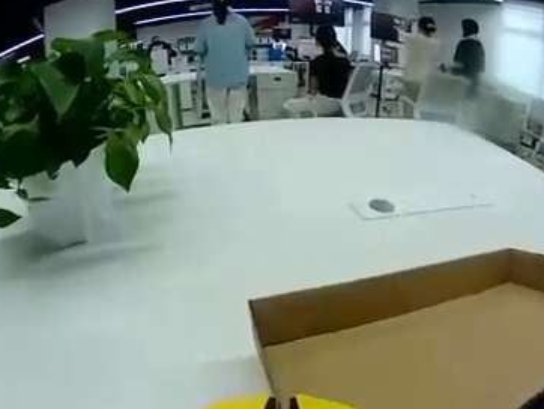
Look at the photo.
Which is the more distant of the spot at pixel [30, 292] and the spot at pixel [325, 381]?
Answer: the spot at pixel [30, 292]
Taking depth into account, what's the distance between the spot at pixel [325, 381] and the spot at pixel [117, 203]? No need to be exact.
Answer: about 18 inches
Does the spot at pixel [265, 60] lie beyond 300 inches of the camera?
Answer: no
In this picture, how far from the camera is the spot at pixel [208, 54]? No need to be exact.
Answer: about 93 inches
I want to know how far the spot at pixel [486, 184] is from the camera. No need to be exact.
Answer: about 23 inches
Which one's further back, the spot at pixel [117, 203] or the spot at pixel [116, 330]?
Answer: the spot at pixel [117, 203]
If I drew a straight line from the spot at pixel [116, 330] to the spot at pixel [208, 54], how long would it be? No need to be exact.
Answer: about 99 inches
